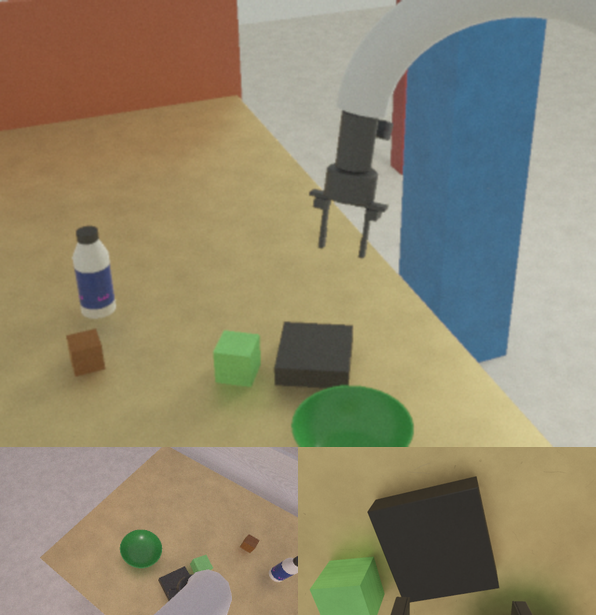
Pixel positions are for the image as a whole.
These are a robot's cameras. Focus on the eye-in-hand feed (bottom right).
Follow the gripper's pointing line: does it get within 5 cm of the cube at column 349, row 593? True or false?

False.

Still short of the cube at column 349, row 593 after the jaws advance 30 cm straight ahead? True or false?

False.

